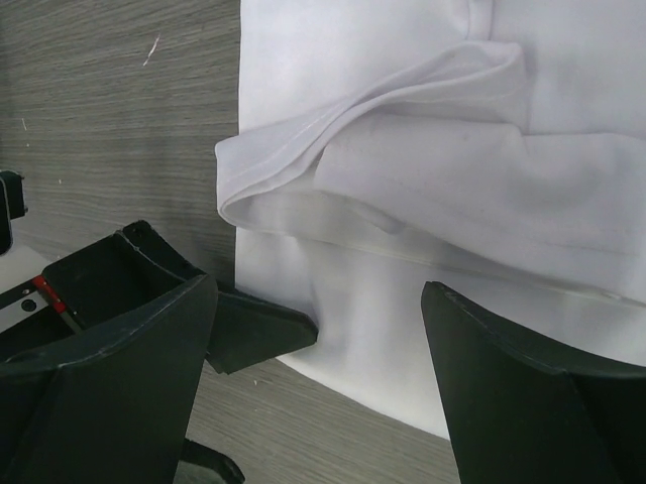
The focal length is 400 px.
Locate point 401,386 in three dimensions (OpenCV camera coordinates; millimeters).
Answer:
(34, 64, 173)

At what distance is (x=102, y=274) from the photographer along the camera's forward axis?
0.203 metres

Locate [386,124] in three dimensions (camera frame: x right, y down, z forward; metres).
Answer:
(0.022, -0.042, 0.140)

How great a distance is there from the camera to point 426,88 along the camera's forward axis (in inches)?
5.09

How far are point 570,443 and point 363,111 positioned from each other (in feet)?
0.371

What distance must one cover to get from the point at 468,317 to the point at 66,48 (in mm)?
332

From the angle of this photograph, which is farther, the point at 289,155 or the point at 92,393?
the point at 289,155

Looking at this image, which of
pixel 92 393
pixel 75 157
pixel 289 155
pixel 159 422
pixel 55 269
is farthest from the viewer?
pixel 75 157

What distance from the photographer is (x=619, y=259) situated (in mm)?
119

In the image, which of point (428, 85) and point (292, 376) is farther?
point (292, 376)

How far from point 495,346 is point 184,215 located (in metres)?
0.213

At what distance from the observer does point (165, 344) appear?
102mm

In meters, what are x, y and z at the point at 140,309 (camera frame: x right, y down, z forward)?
(-0.050, 0.018, 0.106)

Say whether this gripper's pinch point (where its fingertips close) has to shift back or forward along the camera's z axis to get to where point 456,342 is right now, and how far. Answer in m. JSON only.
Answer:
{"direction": "back", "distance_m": 0.038}

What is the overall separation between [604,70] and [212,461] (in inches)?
6.99

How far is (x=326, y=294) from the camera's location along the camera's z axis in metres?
0.186

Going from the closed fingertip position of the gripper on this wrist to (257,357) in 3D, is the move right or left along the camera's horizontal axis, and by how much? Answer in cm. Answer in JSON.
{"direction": "left", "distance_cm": 3.2}

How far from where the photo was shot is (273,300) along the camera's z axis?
213 mm

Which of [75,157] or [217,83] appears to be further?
[75,157]

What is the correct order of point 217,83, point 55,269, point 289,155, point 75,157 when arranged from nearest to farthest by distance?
point 289,155
point 55,269
point 217,83
point 75,157

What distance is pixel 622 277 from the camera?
12.1 cm

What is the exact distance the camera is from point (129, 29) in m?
0.245

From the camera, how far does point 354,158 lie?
14.4cm

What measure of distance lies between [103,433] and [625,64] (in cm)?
17.3

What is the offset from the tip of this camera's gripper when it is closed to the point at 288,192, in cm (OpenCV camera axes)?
(-1.3, -3.9, 2.0)

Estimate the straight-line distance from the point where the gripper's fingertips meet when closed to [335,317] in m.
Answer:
0.043

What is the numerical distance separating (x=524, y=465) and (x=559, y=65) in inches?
4.74
